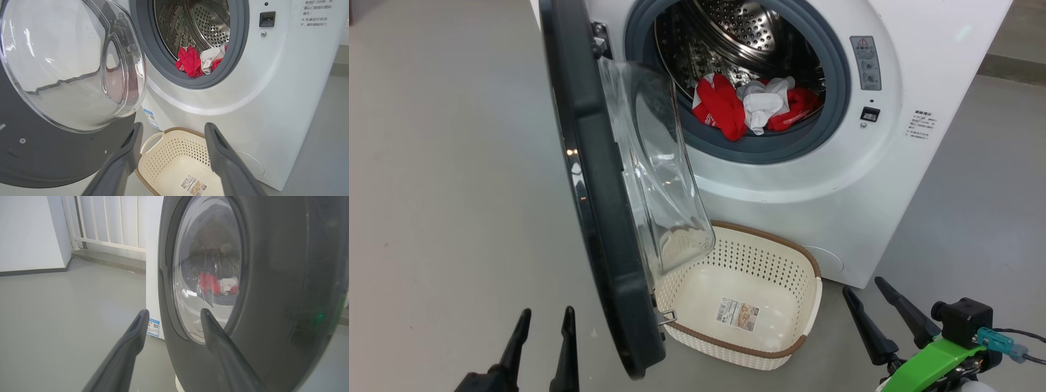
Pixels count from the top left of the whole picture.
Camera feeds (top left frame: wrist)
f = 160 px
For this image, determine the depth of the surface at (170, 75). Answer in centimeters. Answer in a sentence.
The surface at (170, 75) sits 51.1 centimeters from the camera.
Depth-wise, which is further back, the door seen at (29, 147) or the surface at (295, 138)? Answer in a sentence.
Between the door seen at (29, 147) and the surface at (295, 138), the object deeper in the scene is the surface at (295, 138).
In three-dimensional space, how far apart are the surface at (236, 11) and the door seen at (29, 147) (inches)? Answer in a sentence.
The distance from the surface at (236, 11) to the door seen at (29, 147) is 15.5 inches.
